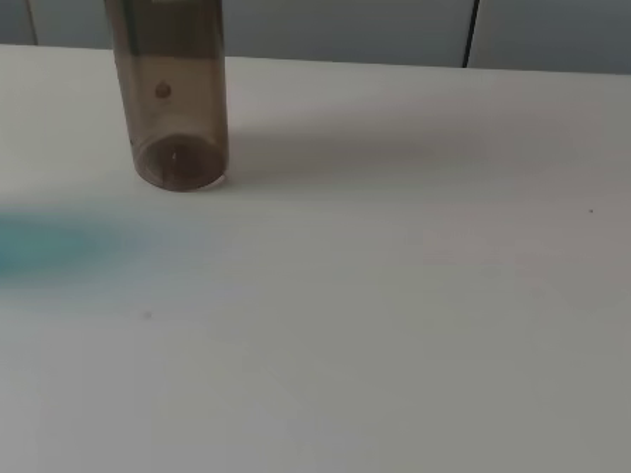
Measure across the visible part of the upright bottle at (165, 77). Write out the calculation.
True size ~ 5.4 cm
Edges: (119, 80), (224, 75)
Size in the image = sqrt((224 - 119)**2 + (80 - 75)**2) = 105 px
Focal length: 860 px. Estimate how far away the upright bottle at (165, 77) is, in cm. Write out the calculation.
Depth = focal length * true size / size in the image = 860 * 5.4 / 105 = 44.2 cm
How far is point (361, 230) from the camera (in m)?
0.492
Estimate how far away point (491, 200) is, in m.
0.517
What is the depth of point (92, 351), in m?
0.414
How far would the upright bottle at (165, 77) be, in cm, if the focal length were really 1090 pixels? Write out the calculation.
Depth = focal length * true size / size in the image = 1090 * 5.4 / 105 = 56.1 cm
